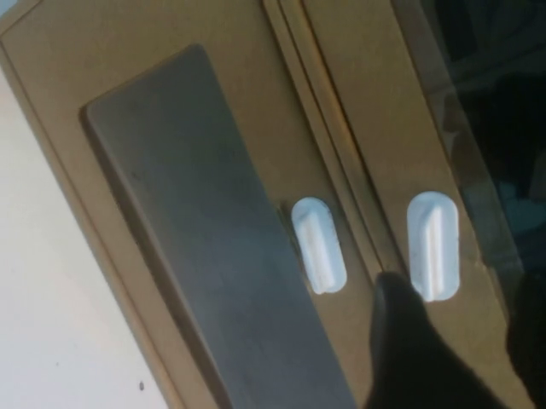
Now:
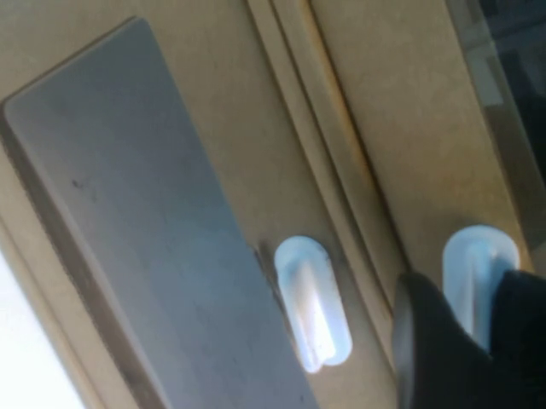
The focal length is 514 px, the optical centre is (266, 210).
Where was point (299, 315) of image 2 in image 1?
[308, 253]
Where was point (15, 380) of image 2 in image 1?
[80, 324]
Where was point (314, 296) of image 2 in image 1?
[319, 241]
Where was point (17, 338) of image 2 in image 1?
[81, 291]
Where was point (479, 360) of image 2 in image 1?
on the gripper
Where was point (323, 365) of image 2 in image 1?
[325, 292]
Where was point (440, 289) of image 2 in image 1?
[408, 230]
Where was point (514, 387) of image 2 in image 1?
on the gripper
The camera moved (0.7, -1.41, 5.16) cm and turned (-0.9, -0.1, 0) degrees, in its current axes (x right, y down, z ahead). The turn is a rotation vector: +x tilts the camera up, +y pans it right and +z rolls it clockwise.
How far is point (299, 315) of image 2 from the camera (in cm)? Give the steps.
In image 1: (308, 253)
Lens distortion: small
Corrected for the turn = (308, 253) rotated by (0.9, 0.1, 0) degrees = (309, 245)
Parallax in y = 245 − 315 = -70 px
Pixels from centre = 245 − 210 = 35 px
Depth = (focal length × move down − pixels from centre × move ahead) / parallax = (514 × (-1.41) − 35 × 5.16) / (-70) = (-724.74 − 180.6) / (-70) = -905.34 / (-70) = 12.9 cm
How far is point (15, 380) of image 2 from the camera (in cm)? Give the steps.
In image 1: (80, 324)
Lens distortion: small
Corrected for the turn = (80, 324) rotated by (0.9, 0.1, 0) degrees = (82, 315)
Parallax in x = 82 − 15 = 67 px
Pixels from centre = 82 − 266 = -184 px
Depth = (focal length × move right − pixels from centre × move ahead) / parallax = (514 × 0.7 − (-184) × 5.16) / 67 = (359.8 − (-949.44)) / 67 = 1309.24 / 67 = 19.5 cm
